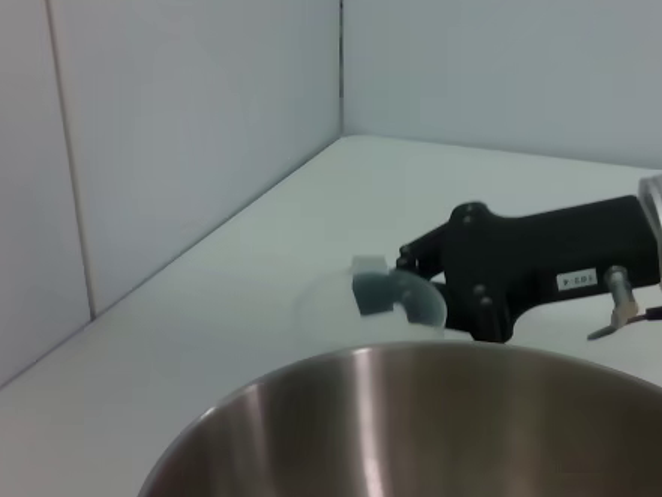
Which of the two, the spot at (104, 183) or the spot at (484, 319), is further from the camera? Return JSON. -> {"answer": "spot at (104, 183)"}
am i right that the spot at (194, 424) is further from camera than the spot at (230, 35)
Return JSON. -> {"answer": false}
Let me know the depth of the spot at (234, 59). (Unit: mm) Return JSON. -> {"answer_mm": 684}
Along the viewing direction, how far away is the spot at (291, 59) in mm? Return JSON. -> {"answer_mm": 772}
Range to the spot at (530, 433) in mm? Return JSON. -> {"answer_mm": 381}
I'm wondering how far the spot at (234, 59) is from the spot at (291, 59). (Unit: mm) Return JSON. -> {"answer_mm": 98}
